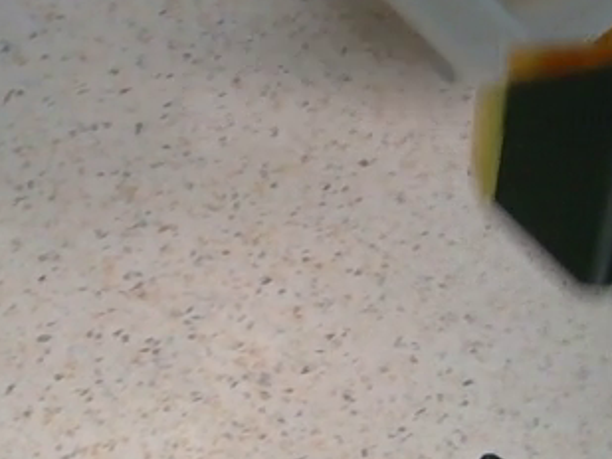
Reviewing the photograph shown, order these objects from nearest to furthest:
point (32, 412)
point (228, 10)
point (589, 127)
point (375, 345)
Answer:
point (589, 127), point (32, 412), point (228, 10), point (375, 345)

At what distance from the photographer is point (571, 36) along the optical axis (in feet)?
1.082

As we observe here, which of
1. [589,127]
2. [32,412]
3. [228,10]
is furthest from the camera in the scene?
[228,10]

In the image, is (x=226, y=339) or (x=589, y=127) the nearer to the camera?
(x=589, y=127)

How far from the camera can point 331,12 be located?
1.086 ft

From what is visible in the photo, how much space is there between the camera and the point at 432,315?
0.351 metres

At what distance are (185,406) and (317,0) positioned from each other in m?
0.175

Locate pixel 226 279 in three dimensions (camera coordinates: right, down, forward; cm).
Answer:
(-3.0, 1.9, 29.1)

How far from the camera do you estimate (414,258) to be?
1.140 feet

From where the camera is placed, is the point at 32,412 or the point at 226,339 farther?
the point at 226,339

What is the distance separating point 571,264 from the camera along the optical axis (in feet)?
0.654

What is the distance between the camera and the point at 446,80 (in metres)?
0.367

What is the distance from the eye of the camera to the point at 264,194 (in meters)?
0.304

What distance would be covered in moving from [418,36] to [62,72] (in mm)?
171

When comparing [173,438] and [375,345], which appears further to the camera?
[375,345]

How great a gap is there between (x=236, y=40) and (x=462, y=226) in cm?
13.7

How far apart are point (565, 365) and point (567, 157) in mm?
230

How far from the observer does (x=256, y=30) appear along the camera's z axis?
1.010 ft

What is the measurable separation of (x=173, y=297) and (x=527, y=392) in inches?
7.53

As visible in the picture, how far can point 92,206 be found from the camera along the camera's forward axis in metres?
0.262

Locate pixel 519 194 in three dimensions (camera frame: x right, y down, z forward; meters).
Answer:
(0.054, -0.009, 0.208)

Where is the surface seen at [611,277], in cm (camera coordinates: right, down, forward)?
(7.1, 1.1, 19.6)

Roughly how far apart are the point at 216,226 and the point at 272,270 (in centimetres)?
2.9
